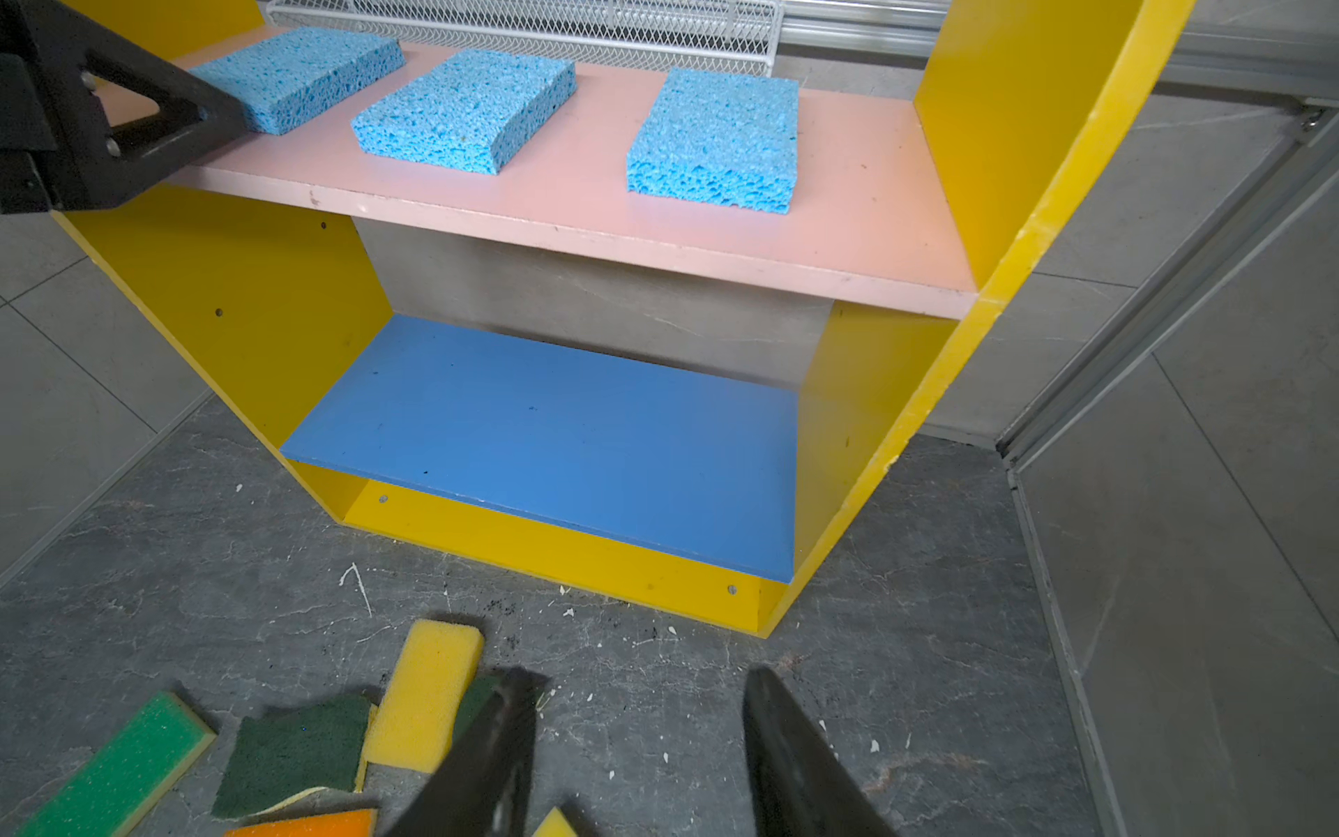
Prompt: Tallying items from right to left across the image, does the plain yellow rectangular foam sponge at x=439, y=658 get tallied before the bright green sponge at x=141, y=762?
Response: Yes.

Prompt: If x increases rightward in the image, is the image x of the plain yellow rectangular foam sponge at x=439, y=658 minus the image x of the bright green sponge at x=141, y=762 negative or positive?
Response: Positive.

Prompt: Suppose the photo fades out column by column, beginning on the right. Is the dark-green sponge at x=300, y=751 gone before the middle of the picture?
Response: No.

